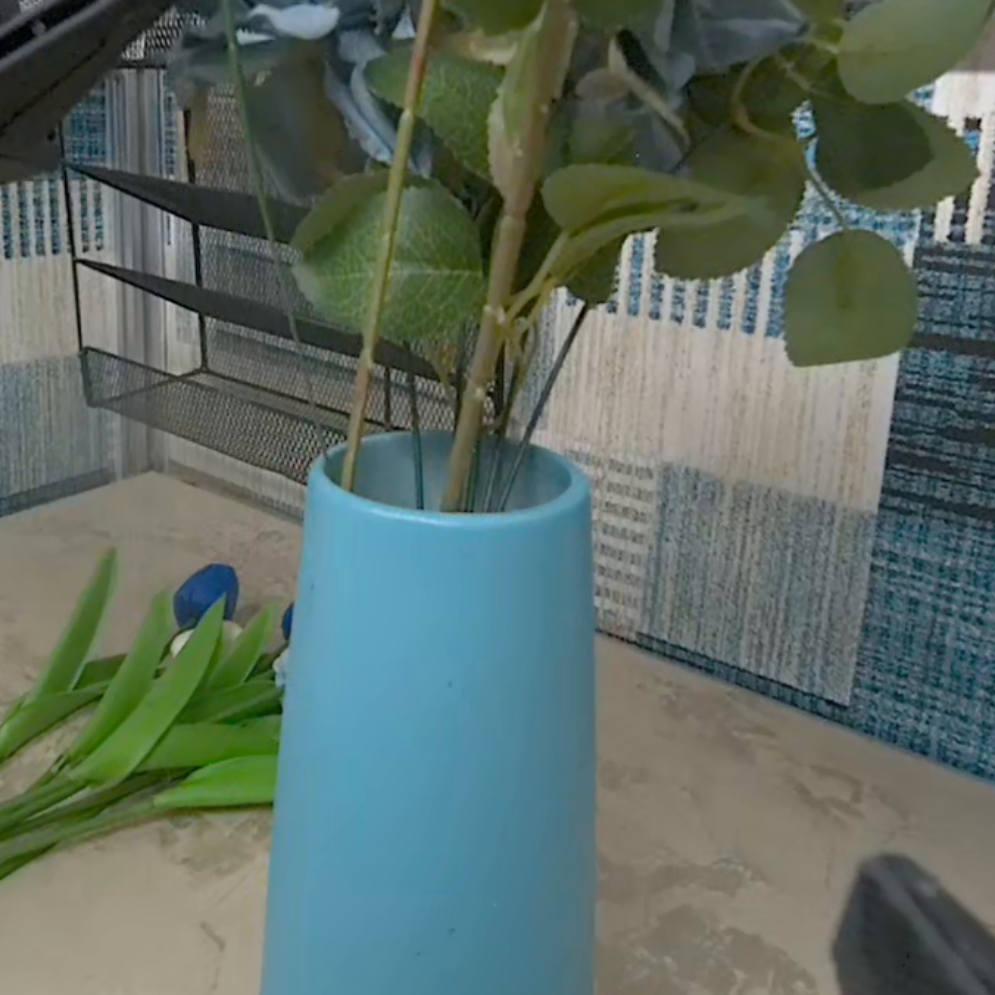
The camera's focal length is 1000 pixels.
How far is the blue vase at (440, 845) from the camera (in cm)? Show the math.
True span: about 8.1 cm
Edge pixels: (272, 841), (596, 849)
Span in the image = sqrt((596 - 272)^2 + (849 - 841)^2) = 324 px
Distance from the camera = focal length * true span / span in the image = 1000 * 8.1 / 324 = 25.0 cm
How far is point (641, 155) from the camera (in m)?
0.22
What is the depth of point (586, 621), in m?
0.24
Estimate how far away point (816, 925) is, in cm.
40.9
